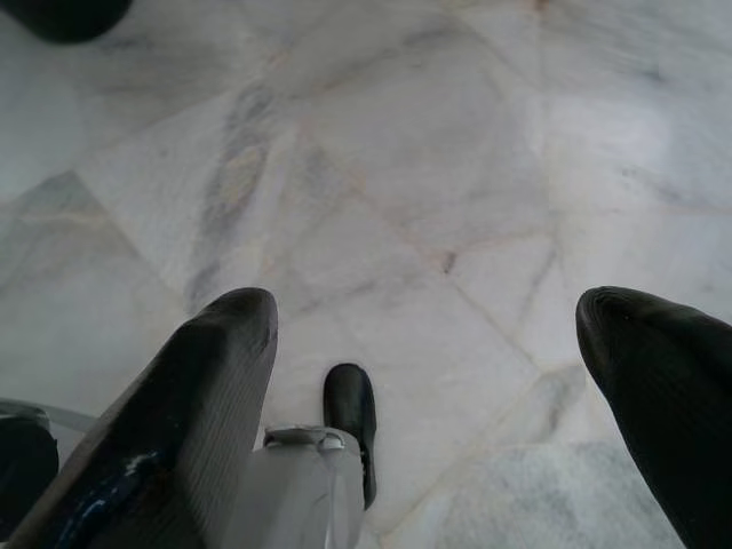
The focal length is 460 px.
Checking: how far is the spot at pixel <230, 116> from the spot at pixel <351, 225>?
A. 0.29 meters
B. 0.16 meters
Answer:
A
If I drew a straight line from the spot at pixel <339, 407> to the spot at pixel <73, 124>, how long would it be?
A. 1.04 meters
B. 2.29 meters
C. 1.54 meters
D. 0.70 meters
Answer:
D
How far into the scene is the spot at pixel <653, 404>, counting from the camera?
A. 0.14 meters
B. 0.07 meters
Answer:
B
